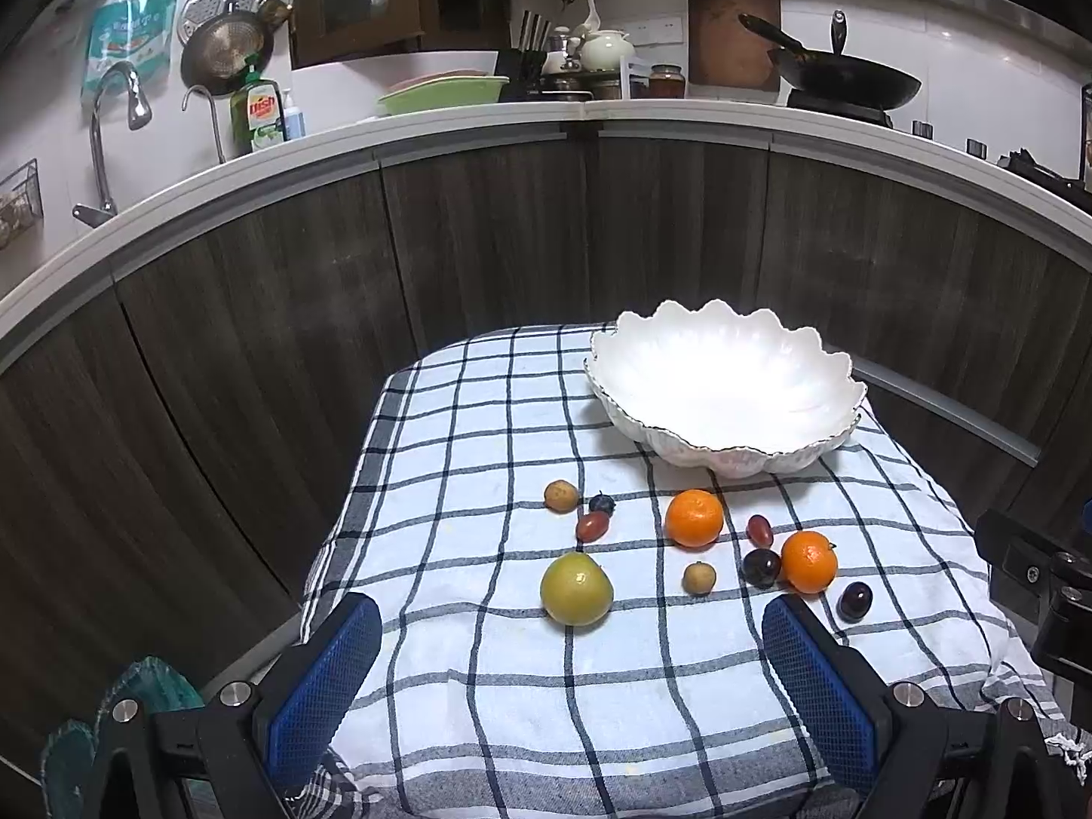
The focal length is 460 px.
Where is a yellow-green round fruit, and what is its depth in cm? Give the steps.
Location: (575, 590)
Opposite edges: (555, 561), (595, 621)
Size in the image = √((595 - 555)² + (621 - 561)²) = 72 px
Actual size ≈ 4.6 cm
Depth = focal length × actual size / size in the image = 460 × 4.6 / 72 = 29.4 cm
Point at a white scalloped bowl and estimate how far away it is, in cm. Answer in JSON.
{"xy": [737, 396], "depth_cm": 48.7}
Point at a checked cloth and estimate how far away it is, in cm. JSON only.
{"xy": [503, 753], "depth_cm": 22.7}
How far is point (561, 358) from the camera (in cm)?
57.0
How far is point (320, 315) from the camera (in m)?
0.558
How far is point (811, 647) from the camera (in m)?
0.083
